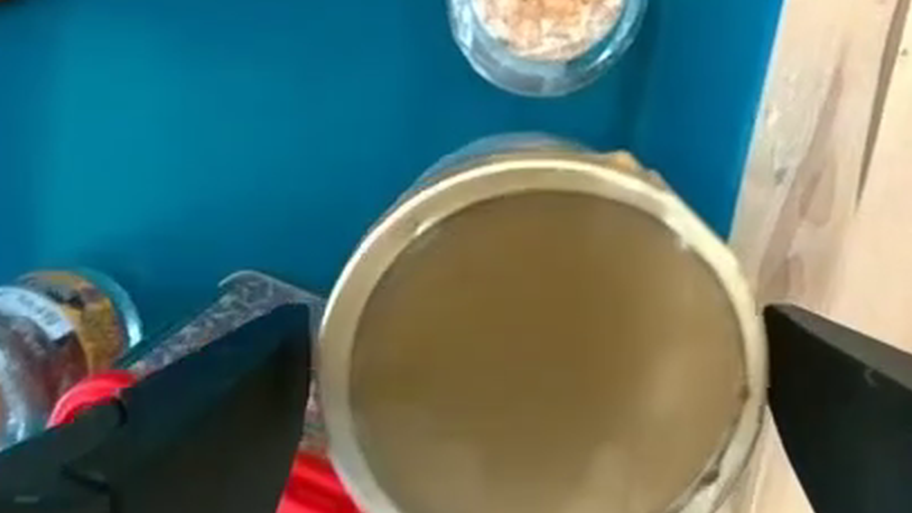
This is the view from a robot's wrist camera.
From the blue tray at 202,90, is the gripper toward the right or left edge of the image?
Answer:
right
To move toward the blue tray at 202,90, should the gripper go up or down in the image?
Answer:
up
